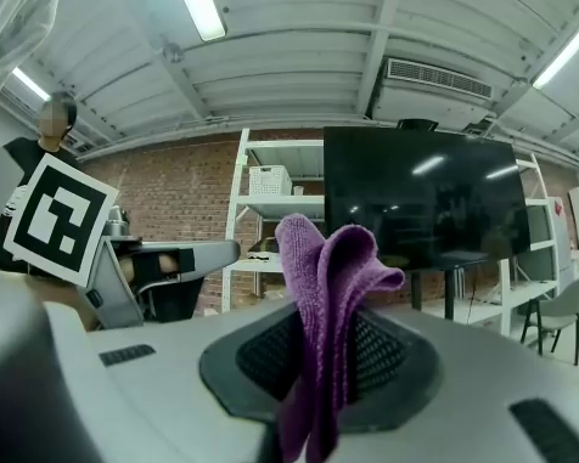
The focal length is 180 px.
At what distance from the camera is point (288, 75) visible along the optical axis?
154.7cm

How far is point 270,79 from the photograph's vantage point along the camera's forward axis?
1613mm

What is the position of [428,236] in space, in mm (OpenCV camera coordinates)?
(612, 37, 671)

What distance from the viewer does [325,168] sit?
0.775 meters

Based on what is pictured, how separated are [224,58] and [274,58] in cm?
52.1

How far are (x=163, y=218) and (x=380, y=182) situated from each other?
7.714ft

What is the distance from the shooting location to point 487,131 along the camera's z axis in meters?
1.267

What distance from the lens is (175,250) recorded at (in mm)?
137

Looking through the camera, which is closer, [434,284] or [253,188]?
[253,188]

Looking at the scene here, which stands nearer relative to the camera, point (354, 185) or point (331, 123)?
point (354, 185)

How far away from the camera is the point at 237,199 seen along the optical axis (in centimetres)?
119.4

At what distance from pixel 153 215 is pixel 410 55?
334.9cm

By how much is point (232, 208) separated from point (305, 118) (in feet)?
4.607

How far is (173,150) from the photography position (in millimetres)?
2201

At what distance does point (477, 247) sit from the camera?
0.612 metres

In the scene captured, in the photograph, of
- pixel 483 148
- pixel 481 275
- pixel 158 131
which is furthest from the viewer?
pixel 158 131

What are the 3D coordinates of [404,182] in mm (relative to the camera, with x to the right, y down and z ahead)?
(515, -213, 700)
